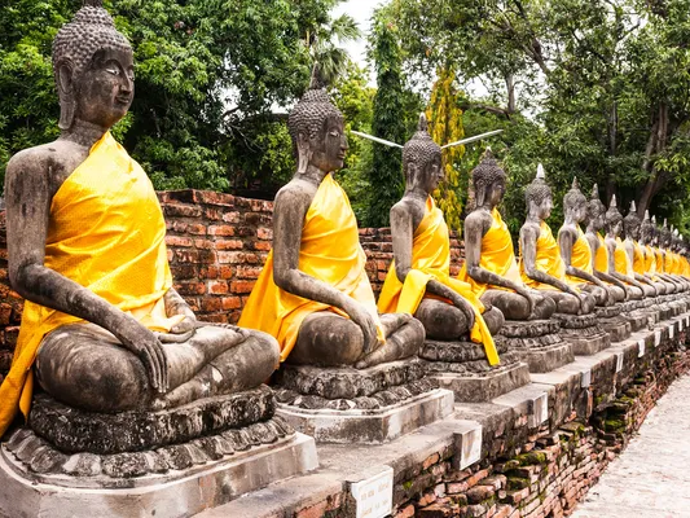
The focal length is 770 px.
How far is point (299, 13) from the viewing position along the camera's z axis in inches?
720

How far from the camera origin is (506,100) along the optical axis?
22.3m

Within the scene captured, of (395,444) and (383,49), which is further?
(383,49)

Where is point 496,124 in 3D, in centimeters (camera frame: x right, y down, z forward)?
(458, -405, 2323)

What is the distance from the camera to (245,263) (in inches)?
196

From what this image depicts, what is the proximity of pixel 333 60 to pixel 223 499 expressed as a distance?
689 inches

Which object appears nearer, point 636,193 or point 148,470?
point 148,470

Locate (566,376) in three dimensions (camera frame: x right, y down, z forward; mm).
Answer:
(1767, 935, 6131)

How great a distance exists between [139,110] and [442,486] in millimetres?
12587

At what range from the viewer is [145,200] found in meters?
2.89

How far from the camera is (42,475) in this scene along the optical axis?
2388 mm

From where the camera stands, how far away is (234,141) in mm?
17783

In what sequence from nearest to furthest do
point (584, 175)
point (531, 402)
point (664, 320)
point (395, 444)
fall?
point (395, 444) → point (531, 402) → point (664, 320) → point (584, 175)

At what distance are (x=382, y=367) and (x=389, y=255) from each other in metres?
3.28

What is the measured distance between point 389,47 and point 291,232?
18.0 m

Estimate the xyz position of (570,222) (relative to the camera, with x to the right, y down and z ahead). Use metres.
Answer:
(2.63, -0.43, 8.96)

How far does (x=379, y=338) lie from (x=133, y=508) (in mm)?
1745

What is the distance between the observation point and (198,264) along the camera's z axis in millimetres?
4571

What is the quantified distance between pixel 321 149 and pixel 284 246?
57cm

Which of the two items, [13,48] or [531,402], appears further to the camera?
[13,48]

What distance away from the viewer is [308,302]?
3820mm

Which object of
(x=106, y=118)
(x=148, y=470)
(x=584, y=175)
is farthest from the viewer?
(x=584, y=175)

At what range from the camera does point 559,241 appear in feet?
28.8
